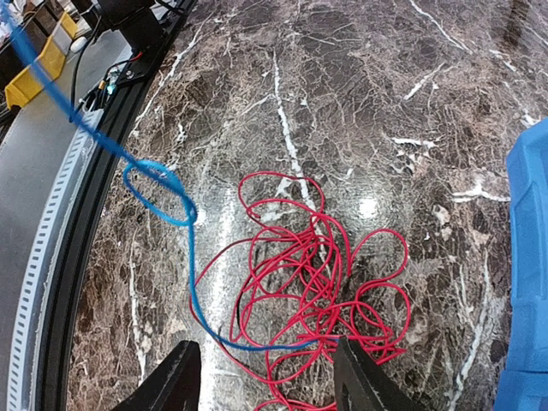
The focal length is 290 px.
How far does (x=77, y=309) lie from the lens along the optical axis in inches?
9.66

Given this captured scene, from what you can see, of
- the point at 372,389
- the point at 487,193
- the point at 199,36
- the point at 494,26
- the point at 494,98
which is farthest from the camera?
the point at 199,36

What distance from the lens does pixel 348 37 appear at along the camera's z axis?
0.314m

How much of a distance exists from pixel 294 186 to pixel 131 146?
0.210 metres

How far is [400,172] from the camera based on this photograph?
0.724 ft

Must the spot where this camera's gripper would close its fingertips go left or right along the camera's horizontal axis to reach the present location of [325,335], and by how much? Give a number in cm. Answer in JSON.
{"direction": "right", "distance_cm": 4.0}

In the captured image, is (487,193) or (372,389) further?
(487,193)

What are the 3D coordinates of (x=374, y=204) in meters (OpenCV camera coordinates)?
(0.083, -0.002, 0.215)

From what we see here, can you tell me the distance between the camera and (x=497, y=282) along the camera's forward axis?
0.162m

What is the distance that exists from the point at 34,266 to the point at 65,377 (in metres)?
0.148

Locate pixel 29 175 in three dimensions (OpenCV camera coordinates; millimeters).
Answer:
(-394, -51, 378)

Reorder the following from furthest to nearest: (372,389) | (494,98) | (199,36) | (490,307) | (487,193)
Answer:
(199,36) > (494,98) > (487,193) > (490,307) > (372,389)

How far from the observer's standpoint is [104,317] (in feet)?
0.765

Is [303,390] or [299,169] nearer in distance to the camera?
[303,390]

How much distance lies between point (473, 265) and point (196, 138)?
0.280 m

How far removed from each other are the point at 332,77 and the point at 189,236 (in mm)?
216

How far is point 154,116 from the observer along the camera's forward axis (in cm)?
33.6

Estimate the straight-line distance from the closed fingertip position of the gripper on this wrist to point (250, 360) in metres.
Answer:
0.112

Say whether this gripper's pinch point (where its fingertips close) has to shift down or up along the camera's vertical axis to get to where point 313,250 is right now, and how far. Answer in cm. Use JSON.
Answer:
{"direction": "up", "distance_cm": 2.0}

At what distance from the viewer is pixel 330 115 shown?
264 millimetres

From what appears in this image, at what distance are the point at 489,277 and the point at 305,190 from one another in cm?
16.1

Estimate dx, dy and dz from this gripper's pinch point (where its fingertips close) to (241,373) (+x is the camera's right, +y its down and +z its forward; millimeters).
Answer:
(-17, 67, 92)

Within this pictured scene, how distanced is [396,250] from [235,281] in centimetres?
12.3

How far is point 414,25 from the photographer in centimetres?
29.9

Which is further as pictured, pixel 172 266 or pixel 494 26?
pixel 494 26

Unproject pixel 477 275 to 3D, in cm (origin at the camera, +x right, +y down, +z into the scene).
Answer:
(15.2, 5.0, 17.0)

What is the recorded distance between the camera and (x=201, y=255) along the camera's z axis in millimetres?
235
